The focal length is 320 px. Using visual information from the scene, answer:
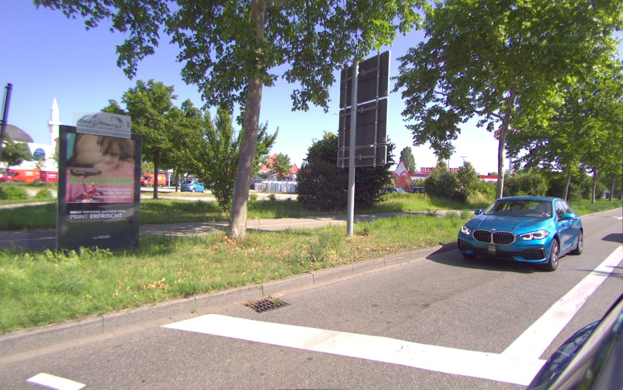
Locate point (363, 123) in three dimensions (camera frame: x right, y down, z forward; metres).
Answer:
(1.61, -1.86, 9.18)

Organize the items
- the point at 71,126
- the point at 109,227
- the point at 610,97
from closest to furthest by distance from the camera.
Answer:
the point at 71,126 < the point at 109,227 < the point at 610,97

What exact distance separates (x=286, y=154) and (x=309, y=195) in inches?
2035

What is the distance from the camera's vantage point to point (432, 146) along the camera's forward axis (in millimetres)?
19617

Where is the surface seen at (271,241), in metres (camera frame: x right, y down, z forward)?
(-0.86, 1.14, 7.64)

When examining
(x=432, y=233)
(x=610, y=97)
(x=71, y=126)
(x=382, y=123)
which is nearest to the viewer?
(x=71, y=126)

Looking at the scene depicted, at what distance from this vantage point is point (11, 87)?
5.41 meters

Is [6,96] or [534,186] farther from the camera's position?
[534,186]

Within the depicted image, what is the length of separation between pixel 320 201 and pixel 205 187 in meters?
6.28

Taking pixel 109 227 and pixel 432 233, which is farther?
pixel 432 233

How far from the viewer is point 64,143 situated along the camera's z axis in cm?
598

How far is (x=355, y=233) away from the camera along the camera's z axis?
957 centimetres

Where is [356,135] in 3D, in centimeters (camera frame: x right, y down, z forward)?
(139, -152, 905)

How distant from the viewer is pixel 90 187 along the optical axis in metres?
6.33

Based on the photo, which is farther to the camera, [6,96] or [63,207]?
[63,207]

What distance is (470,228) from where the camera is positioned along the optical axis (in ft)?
24.1

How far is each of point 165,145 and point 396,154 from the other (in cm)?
1379

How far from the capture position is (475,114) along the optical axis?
54.9ft

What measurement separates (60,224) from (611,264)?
11.1 meters

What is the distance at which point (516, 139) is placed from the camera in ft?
83.7

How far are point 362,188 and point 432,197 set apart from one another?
12.7 meters

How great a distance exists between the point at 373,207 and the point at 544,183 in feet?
116

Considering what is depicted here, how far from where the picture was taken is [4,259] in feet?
16.3
